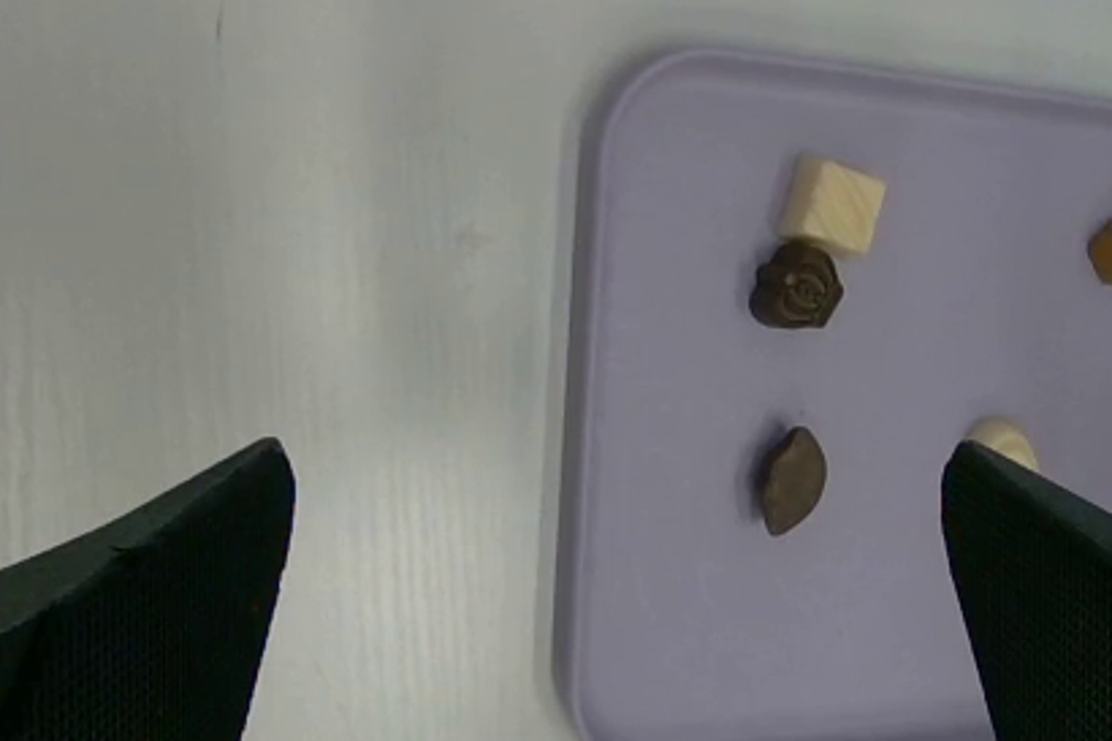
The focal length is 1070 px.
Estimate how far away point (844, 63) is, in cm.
32.4
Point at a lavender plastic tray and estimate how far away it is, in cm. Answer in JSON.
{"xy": [730, 652], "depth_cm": 33.2}
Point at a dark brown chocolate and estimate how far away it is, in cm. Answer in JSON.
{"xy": [796, 291], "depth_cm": 31.2}
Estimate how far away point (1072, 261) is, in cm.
36.3
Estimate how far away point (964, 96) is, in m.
0.345
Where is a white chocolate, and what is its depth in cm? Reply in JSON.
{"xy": [834, 202], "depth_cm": 31.7}
